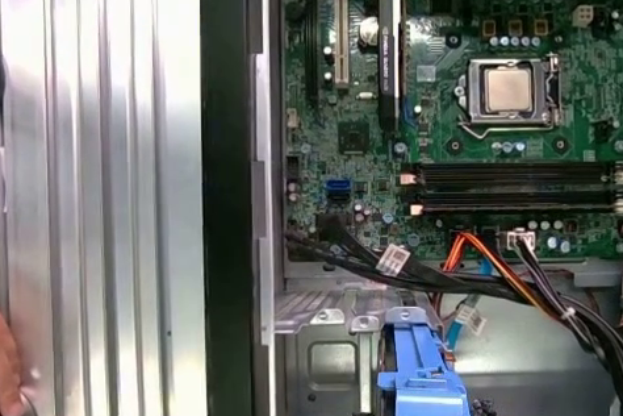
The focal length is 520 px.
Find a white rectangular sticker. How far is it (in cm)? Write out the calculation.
Location: (396, 257)
Edges: (384, 274), (400, 247)
Size in the image = √((400 − 384)² + (274 − 247)²) = 31 px
Physical size ≈ 1.9 cm
Depth = focal length × physical size / size in the image = 520 × 1.9 / 31 = 31.9 cm
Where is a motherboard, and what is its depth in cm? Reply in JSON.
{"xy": [458, 53], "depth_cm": 36.7}
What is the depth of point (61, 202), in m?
0.38
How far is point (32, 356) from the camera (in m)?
0.38
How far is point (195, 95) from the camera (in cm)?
38.1
